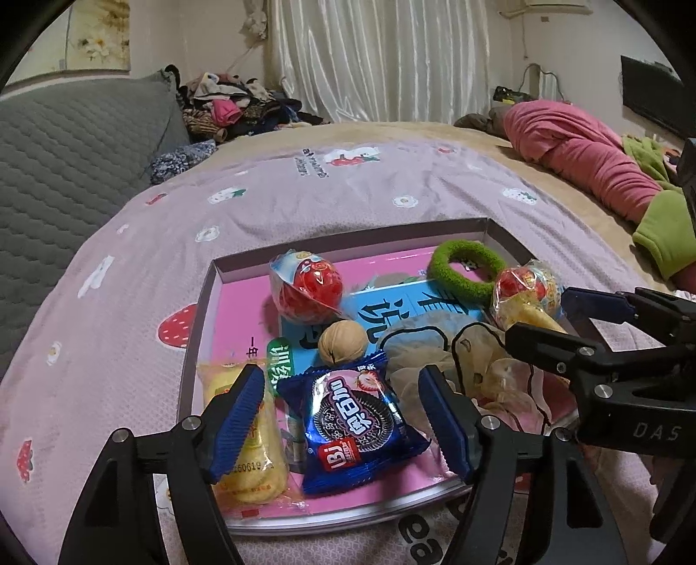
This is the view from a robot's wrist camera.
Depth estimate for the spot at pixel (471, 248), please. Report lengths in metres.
0.243 metres.
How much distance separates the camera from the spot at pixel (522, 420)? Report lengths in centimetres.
10.7 centimetres.
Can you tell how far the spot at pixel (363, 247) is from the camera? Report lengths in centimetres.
26.7 centimetres.
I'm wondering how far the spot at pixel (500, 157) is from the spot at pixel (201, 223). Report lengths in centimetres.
80.7 centimetres.
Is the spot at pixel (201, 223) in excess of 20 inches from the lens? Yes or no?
No.
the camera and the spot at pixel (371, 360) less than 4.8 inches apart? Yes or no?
No.
